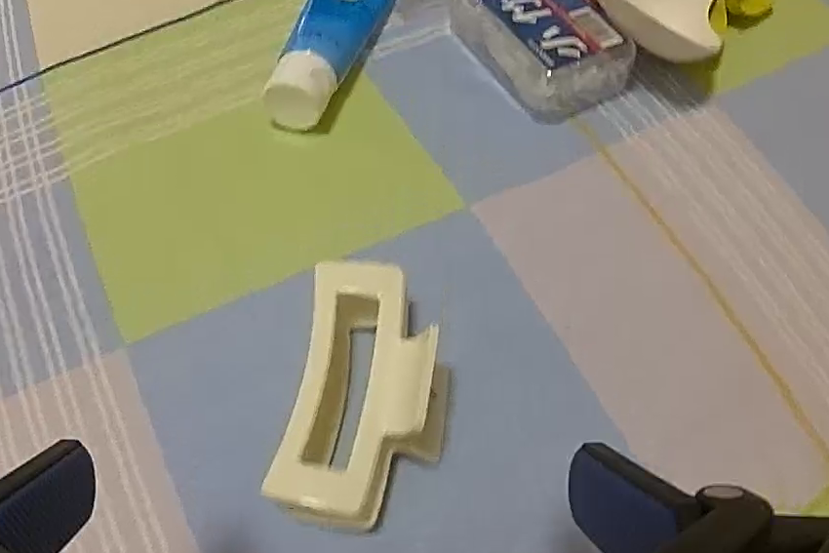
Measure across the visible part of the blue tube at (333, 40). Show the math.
Actual size: about 3.4 cm
Endpoints: (296, 21), (361, 54)
Size in the image = sqrt((361 - 296)^2 + (54 - 21)^2) = 73 px
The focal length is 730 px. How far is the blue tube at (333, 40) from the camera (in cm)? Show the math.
Distance from the camera = focal length * actual size / size in the image = 730 * 3.4 / 73 = 34.0 cm
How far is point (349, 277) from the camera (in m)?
0.245
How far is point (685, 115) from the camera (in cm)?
30.9
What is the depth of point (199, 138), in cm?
31.8
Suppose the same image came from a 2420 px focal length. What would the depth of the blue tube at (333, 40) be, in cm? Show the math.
Distance from the camera = focal length * actual size / size in the image = 2420 * 3.4 / 73 = 112.7 cm
